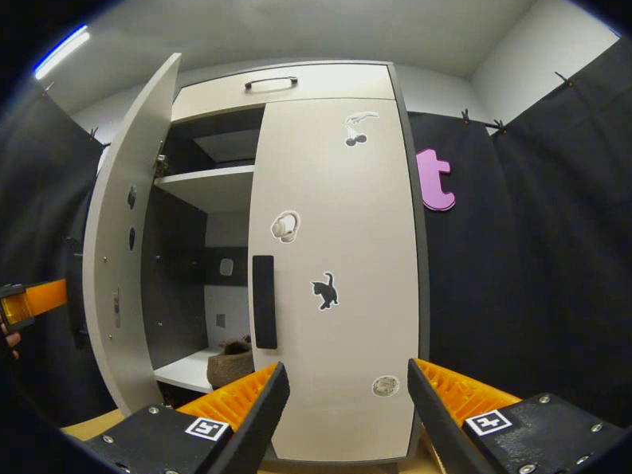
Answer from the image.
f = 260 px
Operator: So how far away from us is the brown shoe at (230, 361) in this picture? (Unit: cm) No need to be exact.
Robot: 34
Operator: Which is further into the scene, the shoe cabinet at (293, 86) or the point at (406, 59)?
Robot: point at (406, 59)
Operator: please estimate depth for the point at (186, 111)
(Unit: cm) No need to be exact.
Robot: 47
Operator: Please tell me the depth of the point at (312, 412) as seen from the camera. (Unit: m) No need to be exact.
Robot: 0.31
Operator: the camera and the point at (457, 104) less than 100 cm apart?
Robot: no
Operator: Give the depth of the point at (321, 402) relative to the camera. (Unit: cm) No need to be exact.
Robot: 31
